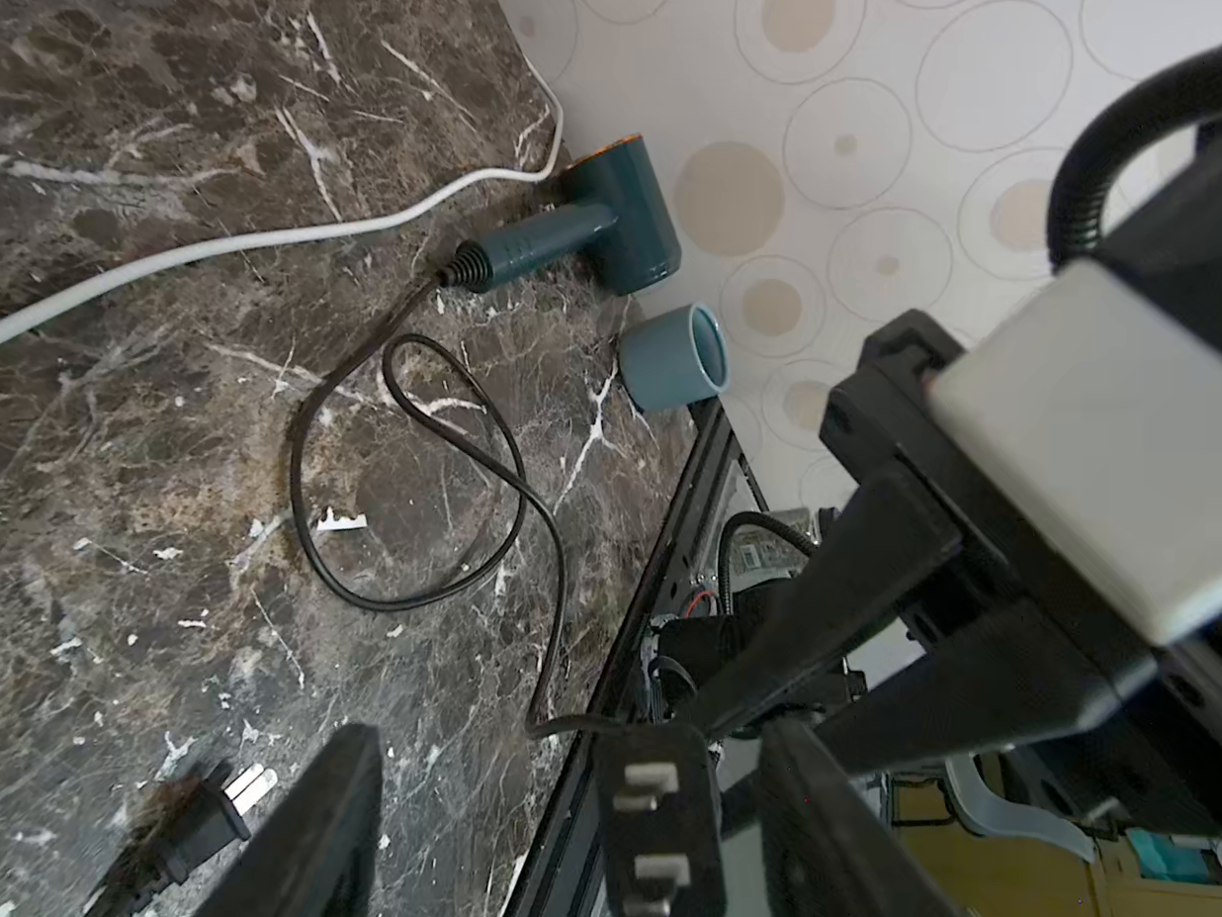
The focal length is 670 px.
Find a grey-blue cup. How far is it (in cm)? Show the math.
Position in the image: (674, 360)
Endpoints: (621, 374), (725, 344)
Span in the image = sqrt((725 - 621)**2 + (374 - 344)**2) = 108 px
Real span ~ 9.7 cm
Depth = focal length * real span / span in the image = 670 * 9.7 / 108 = 60.2 cm
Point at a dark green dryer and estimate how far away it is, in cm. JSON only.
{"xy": [610, 222], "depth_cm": 53.3}
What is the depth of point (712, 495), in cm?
66.4
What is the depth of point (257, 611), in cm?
27.6
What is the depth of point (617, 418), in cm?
55.2
